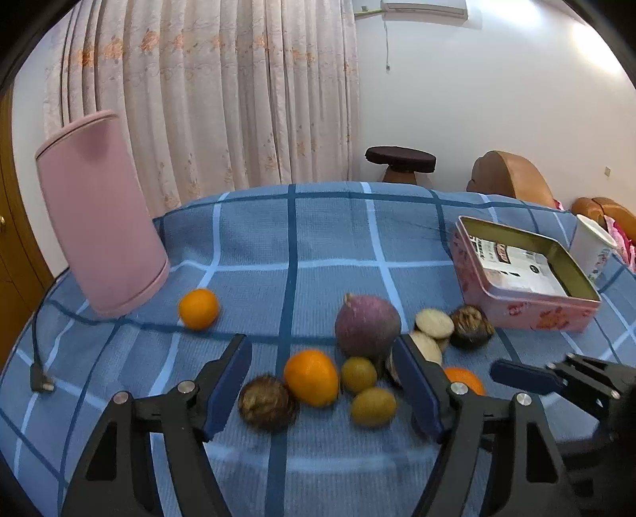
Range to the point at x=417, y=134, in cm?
202.5 centimetres.

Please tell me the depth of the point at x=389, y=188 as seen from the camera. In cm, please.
32.8 centimetres.

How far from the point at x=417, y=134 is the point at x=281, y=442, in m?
2.618 metres.

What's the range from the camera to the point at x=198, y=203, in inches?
12.7 inches.

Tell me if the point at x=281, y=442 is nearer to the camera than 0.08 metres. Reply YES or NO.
NO.

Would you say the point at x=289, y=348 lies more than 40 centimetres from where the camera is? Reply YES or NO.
NO.

